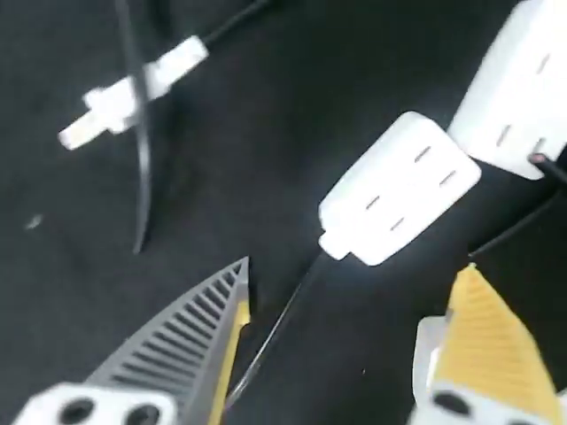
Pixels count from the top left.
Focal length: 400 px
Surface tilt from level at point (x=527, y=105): 7°
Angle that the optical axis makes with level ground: 67°
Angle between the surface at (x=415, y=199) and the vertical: 87°
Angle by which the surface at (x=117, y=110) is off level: 15°
